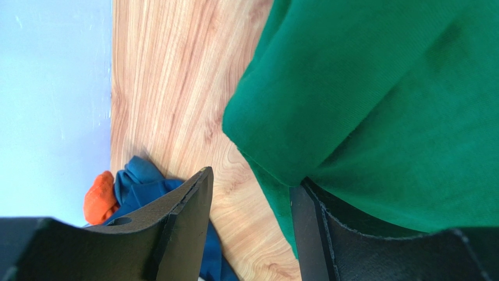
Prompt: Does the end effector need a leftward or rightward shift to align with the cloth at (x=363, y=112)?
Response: right

